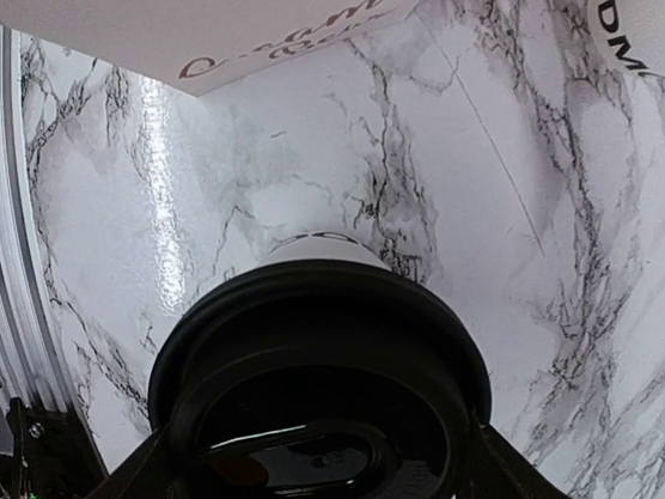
The camera is separated from the surface at (x=352, y=354) by 7.9 cm.
The actual distance between the surface at (x=157, y=207) and the surface at (x=224, y=221) is close to 3.7 cm.
The z-distance from the camera to the surface at (x=157, y=207) is 19.9 cm.
The distance between the lens and the surface at (x=224, y=221) is 20.2 cm.
The surface at (x=203, y=450) lies at roughly 8.4 cm from the camera.
Between the surface at (x=482, y=461) and the surface at (x=322, y=180), the distance is 15.0 cm.
The estimated depth of the surface at (x=152, y=303) from the camera is 21.1 cm.
